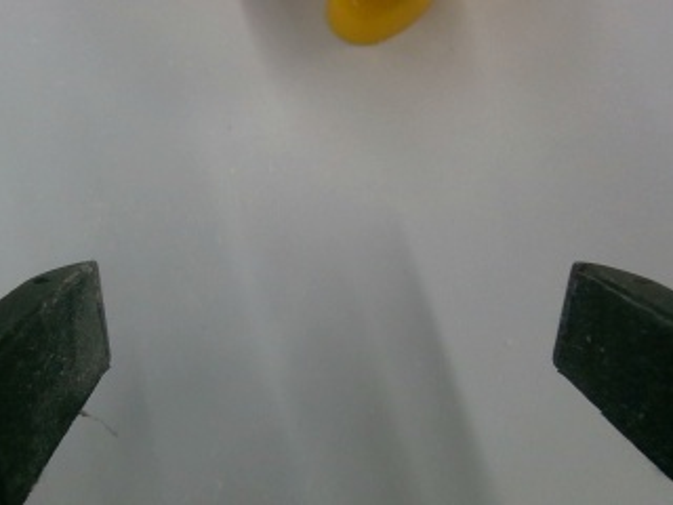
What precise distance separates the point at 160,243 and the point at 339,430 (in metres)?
0.084

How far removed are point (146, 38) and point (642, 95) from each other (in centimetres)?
17.6

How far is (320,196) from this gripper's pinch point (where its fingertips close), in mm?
49

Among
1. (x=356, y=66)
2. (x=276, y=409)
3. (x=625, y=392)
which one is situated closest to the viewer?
(x=625, y=392)

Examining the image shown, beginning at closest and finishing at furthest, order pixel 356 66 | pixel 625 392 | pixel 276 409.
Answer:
pixel 625 392 < pixel 276 409 < pixel 356 66

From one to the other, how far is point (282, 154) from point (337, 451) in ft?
0.321

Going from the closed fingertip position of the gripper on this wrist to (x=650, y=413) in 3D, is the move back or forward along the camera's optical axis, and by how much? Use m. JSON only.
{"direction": "back", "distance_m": 0.036}

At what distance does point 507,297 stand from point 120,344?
0.126 m

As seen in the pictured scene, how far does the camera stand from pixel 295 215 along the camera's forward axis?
15.3cm

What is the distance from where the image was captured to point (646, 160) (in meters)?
0.164

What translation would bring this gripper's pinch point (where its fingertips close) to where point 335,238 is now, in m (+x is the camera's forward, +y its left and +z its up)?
(0.040, -0.001, 0.011)

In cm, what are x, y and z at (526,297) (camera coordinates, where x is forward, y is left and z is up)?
(15.4, -6.1, -1.5)

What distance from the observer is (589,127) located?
16.5 centimetres

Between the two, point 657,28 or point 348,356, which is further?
point 657,28

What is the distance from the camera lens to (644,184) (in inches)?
6.40

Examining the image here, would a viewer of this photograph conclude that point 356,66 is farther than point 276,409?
Yes

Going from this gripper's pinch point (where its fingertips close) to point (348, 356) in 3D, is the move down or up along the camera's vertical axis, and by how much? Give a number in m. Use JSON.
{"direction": "down", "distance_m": 0.027}

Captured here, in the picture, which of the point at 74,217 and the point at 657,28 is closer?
the point at 74,217

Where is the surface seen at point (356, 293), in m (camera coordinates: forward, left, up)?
(0.150, -0.006, -0.013)

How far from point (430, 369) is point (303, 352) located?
0.040m

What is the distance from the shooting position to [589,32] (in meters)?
0.171

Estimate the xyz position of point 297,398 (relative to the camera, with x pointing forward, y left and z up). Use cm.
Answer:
(14.4, 1.2, -4.6)

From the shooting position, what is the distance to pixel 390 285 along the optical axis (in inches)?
5.95

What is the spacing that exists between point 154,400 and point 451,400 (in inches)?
3.68

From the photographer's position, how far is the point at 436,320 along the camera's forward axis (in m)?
0.150

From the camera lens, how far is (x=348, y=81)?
0.530 ft

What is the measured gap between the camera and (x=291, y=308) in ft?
0.485
